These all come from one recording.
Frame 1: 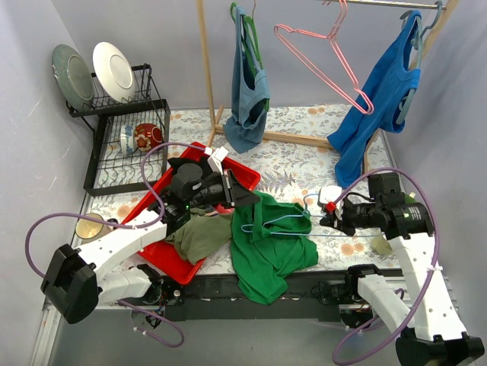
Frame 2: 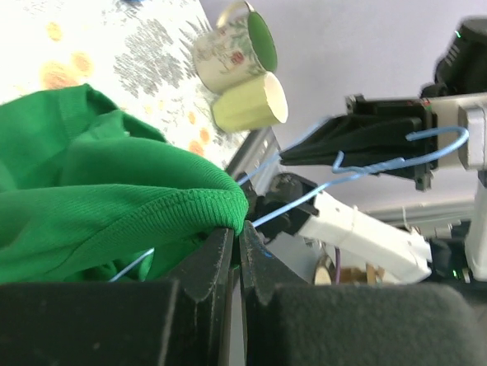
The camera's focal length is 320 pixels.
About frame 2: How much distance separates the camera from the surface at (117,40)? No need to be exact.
16 inches.
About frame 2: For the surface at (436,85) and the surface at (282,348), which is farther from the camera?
The surface at (436,85).
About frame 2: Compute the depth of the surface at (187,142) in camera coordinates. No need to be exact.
19 inches.
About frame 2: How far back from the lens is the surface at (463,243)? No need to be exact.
18 inches.
